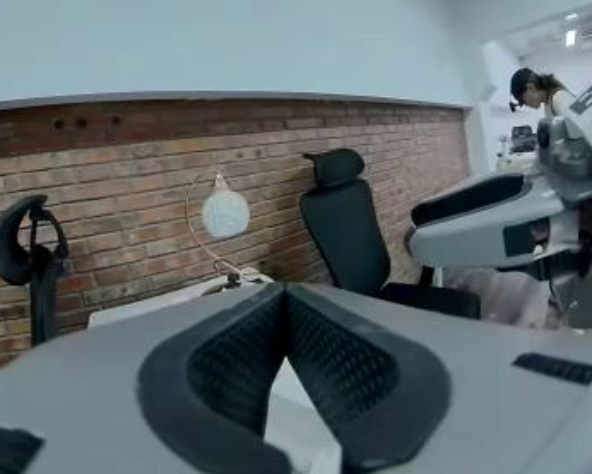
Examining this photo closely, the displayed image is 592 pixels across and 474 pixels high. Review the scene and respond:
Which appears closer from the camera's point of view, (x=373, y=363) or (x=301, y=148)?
(x=373, y=363)

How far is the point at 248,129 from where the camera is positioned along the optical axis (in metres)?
0.96

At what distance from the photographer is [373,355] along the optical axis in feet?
0.25

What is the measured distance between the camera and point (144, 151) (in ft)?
2.49

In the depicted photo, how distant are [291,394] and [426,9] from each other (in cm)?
269.8

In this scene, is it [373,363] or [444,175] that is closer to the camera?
[373,363]

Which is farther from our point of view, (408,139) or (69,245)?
(408,139)

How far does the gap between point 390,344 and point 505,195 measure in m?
0.18

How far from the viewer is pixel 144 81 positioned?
0.60 metres

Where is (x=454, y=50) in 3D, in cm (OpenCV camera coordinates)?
(162.4, -172.2, 187.7)

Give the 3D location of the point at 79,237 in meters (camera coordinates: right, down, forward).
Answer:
(-0.686, 0.041, 0.695)

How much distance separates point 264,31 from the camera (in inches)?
30.78

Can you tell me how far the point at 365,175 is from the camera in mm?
1416

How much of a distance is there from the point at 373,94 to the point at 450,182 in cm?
142.3

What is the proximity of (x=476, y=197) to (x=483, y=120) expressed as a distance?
2.97 m

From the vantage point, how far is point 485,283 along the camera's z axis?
1.86 metres

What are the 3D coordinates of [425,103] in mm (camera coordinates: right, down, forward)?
(978, -930, 1616)

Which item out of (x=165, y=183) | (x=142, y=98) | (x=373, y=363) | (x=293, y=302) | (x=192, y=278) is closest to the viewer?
(x=373, y=363)

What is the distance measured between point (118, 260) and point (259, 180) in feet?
1.98

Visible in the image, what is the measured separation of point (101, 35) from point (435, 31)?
2.47 m

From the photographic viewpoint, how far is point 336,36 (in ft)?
3.26

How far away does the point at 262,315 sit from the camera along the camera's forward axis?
9.9 centimetres

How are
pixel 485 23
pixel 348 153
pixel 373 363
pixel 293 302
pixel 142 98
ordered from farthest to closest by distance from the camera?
pixel 485 23, pixel 348 153, pixel 142 98, pixel 293 302, pixel 373 363
